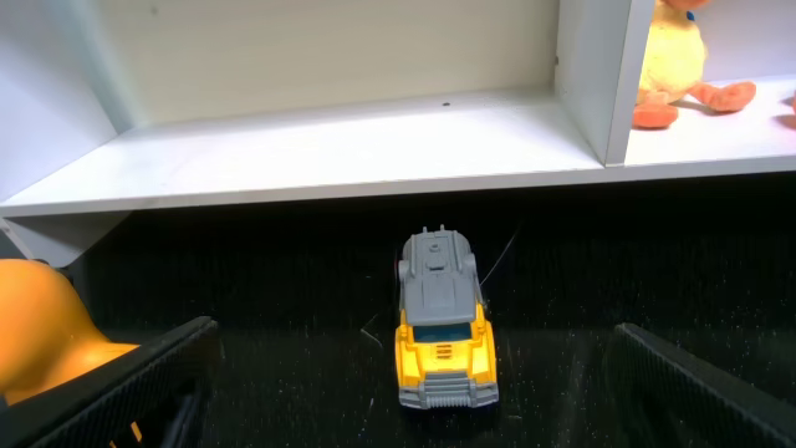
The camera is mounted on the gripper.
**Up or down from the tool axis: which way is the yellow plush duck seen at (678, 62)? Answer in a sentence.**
To aim directly at the yellow plush duck seen at (678, 62), the end effector must shift, in its own frame, up.

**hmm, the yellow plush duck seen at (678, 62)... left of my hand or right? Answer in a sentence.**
From the hand's current position, the yellow plush duck seen at (678, 62) is to the right.

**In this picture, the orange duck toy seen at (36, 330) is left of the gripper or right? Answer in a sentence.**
To line up with the orange duck toy seen at (36, 330), the gripper must shift left.

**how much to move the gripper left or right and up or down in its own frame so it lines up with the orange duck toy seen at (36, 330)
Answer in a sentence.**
Aligning the claw with the orange duck toy seen at (36, 330) in the gripper frame takes 17.3 centimetres left and 5.5 centimetres down.

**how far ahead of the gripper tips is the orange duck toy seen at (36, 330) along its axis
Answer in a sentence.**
The forward distance from the fingertips along the gripper's axis to the orange duck toy seen at (36, 330) is 6.6 centimetres.

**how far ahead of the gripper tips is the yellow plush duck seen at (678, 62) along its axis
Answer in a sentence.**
Along the tool axis, the yellow plush duck seen at (678, 62) sits beyond the tool tip by 28.7 centimetres.

